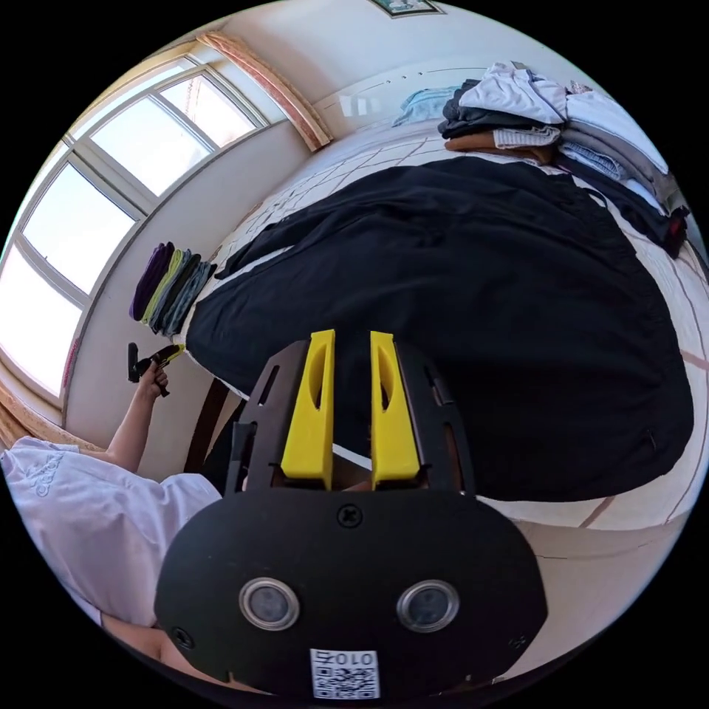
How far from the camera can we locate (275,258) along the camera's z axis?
36.4 cm

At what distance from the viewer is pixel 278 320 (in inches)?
10.78

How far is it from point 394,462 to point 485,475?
114 millimetres

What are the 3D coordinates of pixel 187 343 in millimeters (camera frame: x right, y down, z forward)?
(-538, -58, 527)

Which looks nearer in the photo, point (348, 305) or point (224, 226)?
point (348, 305)

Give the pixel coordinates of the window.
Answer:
[97, 215]

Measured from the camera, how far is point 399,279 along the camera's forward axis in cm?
19.1

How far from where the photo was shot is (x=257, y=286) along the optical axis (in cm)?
35.1

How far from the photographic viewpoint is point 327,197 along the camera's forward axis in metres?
0.41

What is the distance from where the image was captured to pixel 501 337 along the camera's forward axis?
13.0cm

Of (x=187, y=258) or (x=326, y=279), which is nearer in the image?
(x=326, y=279)

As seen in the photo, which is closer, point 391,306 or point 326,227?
point 391,306

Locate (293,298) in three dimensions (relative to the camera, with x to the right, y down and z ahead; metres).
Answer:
(-0.088, -0.088, 0.273)

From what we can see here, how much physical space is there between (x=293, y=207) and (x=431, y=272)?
0.61m

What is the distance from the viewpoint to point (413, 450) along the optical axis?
0.07 meters

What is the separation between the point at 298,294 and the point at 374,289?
121mm

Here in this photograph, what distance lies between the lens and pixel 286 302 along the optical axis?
27.9 centimetres

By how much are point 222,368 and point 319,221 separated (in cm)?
32.8

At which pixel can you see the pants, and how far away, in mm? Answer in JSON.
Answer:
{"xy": [473, 295], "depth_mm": 149}
